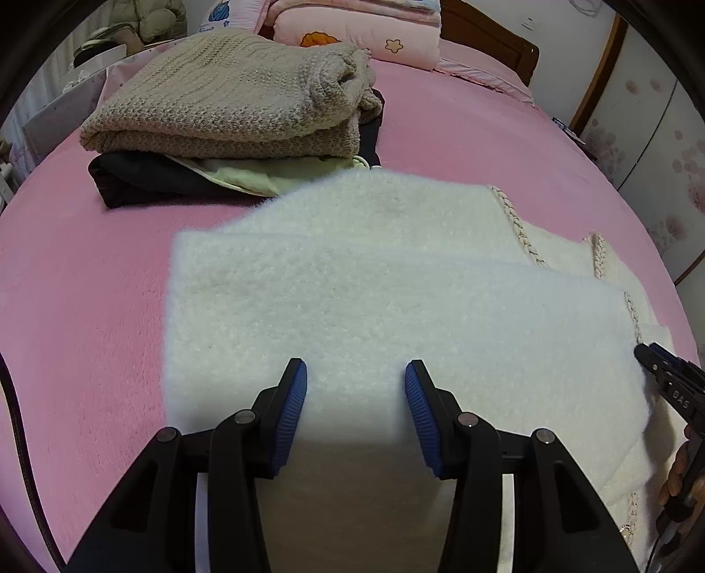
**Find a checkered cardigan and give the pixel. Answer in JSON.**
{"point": null}

**Camera-to-fluffy white cardigan near (375, 282) range? Measure in cm. Answer in JSON.**
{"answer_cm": 13}

**Determine whether the spot at (249, 394) is located at a distance greater than 20 centimeters from the camera. Answer in JSON.**
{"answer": false}

**What distance separates the spot at (172, 456) from the camera? Measure in cm. Answer in JSON.**
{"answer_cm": 5}

